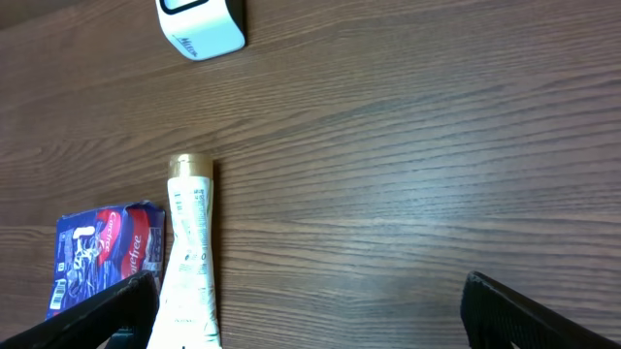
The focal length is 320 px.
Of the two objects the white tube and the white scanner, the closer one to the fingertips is the white tube.
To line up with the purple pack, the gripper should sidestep left.
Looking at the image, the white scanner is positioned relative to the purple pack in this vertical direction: up.
